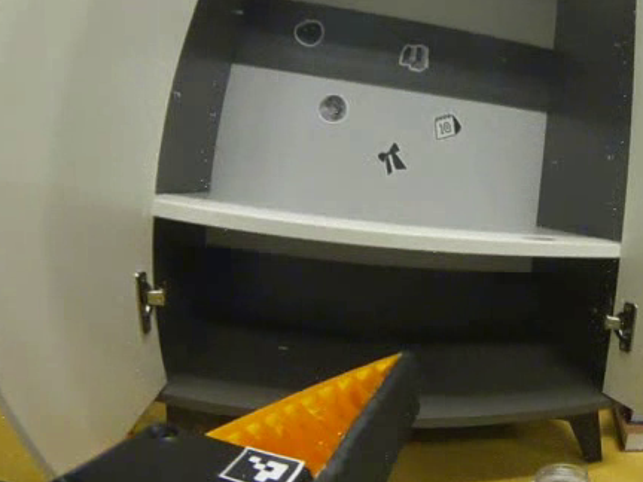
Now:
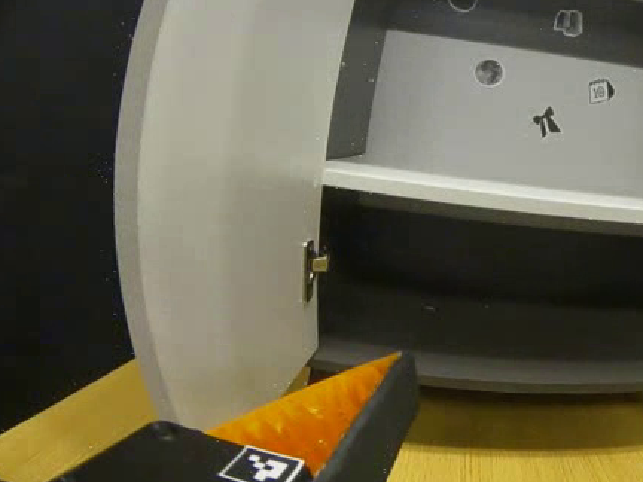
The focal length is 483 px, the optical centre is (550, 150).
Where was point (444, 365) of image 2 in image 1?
hidden
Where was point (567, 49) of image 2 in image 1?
[413, 84]
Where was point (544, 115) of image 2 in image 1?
[389, 151]
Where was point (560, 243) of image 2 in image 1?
[411, 282]
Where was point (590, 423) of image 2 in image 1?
[465, 463]
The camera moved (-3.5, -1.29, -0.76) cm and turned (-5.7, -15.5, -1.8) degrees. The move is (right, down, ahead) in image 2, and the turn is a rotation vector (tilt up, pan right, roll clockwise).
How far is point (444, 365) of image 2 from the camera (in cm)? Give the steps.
Match in image 1: hidden, so can't triangulate
Depth ≈ 42.9 cm
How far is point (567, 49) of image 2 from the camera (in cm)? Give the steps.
Match in image 1: (413, 84)
Lens distortion: too large to triangulate
Depth ≈ 68.2 cm
